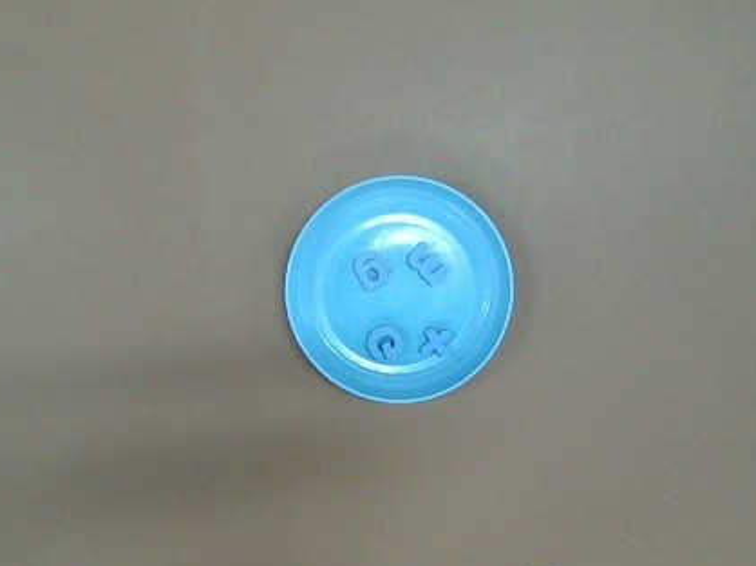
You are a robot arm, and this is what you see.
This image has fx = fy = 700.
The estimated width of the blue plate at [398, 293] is 19.6 cm.
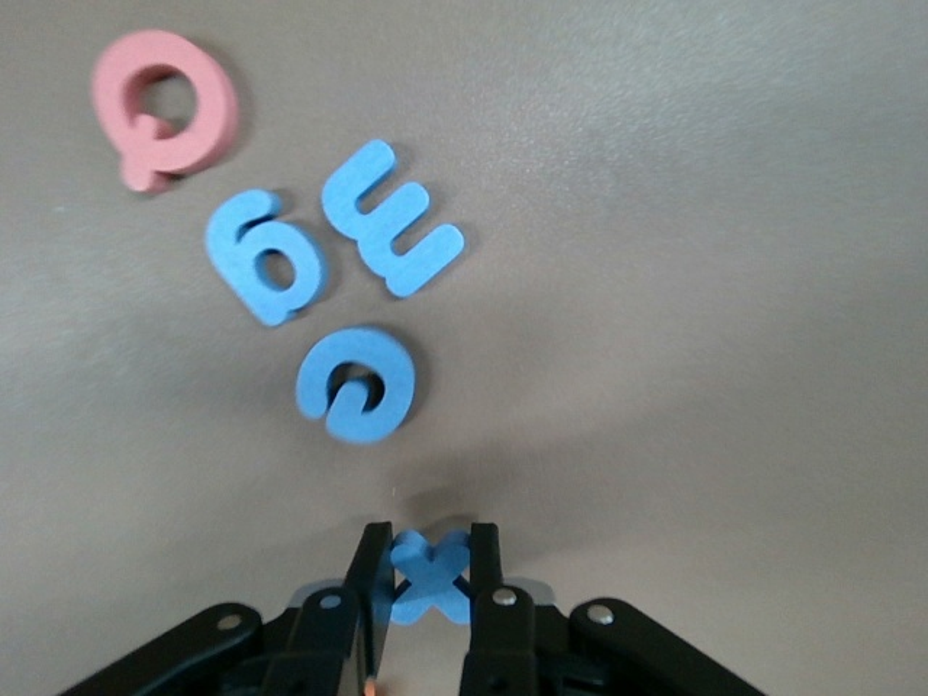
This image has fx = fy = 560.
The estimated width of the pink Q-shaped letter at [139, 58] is 3.4 cm.
